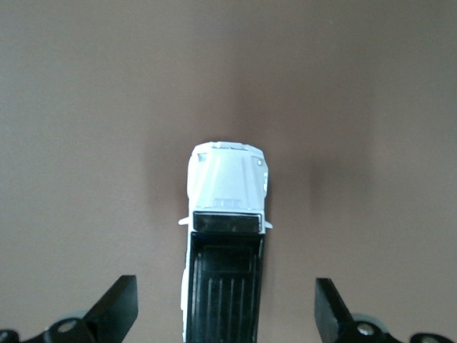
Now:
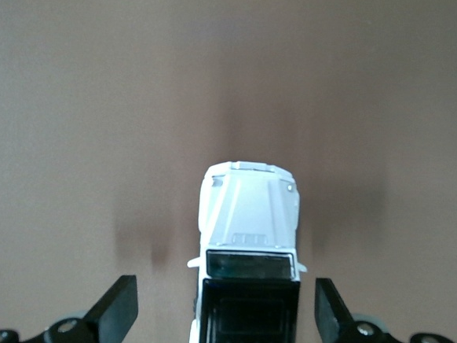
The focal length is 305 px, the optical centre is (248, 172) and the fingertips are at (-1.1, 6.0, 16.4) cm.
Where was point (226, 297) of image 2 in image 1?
[208, 245]
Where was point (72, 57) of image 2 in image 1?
[78, 54]
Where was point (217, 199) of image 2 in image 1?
[202, 172]
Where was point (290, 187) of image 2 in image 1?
[259, 162]
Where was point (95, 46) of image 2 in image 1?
[97, 45]
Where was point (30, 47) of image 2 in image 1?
[42, 46]
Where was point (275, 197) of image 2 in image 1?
[247, 170]
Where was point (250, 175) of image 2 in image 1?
[228, 152]
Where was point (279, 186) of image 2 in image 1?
[251, 161]
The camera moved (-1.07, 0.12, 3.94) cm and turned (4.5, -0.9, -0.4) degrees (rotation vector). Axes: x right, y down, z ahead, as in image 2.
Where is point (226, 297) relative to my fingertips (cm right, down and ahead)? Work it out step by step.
Same point in image 1: (208, 245)
Lens distortion: small
With the camera's turn undone = (208, 245) rotated by (-4.5, 0.9, 0.4) degrees = (211, 270)
Disparity in y = 270 - 297 = -27 px
Pixels from centre = 270 - 172 = 98 px
Depth = (focal length * move down - pixels from centre * move ahead) / disparity = (305 * 0.12 - 98 * 3.94) / (-27) = (36.6 - 386.12) / (-27) = -349.52 / (-27) = 12.9 cm
Right of the camera = (x - centre x) * depth / focal length = (226 - 248) * 12.9 / 305 = -0.9 cm
Down from the camera = (y - centre y) * depth / focal length = (297 - 172) * 12.9 / 305 = 5.3 cm
Offset = (right, down, depth) - fingertips = (-0.9, 5.3, 12.9) - (-1.1, 6.0, 16.4) = (0.2, -0.7, -3.5) cm
Between the fingers? maybe
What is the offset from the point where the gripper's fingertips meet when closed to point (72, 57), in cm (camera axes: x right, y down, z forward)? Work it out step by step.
Same point in image 1: (78, 54)
Lens distortion: small
With the camera's turn undone = (78, 54) rotated by (-4.5, 0.9, 0.4) degrees = (89, 81)
Disparity in y = 81 - 57 = 24 px
Pixels from centre = 81 - 172 = -91 px
Depth = (focal length * move down - pixels from centre * move ahead) / disparity = (305 * 0.12 - (-91) * 3.94) / 24 = (36.6 - (-358.54)) / 24 = 395.14 / 24 = 16.5 cm
Right of the camera = (x - centre x) * depth / focal length = (72 - 248) * 16.5 / 305 = -9.5 cm
Down from the camera = (y - centre y) * depth / focal length = (57 - 172) * 16.5 / 305 = -6.2 cm
Offset = (right, down, depth) - fingertips = (-9.5, -6.2, 16.5) - (-1.1, 6.0, 16.4) = (-8.4, -12.2, 0.1) cm
Between the fingers? no
